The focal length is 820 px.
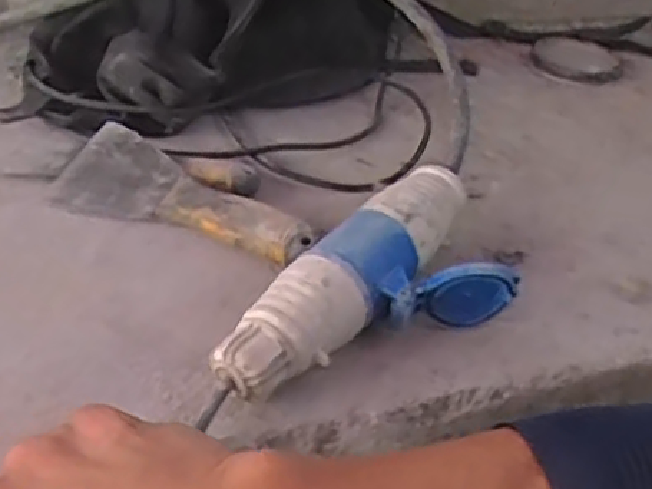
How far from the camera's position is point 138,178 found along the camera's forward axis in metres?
0.539

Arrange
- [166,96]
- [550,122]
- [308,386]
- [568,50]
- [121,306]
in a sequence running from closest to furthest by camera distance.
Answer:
[308,386] < [121,306] < [166,96] < [550,122] < [568,50]

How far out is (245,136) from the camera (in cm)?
61.7

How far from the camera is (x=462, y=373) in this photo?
42.3 centimetres

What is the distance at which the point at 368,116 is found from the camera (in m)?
0.667

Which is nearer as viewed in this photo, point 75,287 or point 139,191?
point 75,287

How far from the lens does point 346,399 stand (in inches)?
16.05

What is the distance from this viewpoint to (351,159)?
0.600 meters

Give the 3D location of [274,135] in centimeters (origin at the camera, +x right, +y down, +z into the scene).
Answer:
(-4.0, -8.4, 64.1)

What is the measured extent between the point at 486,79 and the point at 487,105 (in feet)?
0.216

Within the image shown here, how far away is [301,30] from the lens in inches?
25.72

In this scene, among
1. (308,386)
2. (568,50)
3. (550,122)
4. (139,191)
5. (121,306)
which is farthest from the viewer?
(568,50)

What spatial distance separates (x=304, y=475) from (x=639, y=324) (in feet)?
0.912

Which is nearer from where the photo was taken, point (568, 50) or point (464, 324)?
point (464, 324)

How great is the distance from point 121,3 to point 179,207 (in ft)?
0.752

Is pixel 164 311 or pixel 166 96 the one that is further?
pixel 166 96

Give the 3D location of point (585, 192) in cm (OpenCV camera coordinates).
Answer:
(18.9, -3.8, 59.5)

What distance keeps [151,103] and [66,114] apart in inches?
2.60

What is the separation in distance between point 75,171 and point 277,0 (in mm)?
204

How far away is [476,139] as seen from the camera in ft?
2.097

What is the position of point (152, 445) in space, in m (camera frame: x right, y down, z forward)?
(-0.057, 0.066, 0.274)

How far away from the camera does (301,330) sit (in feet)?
1.284

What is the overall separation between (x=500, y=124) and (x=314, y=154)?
0.577 ft
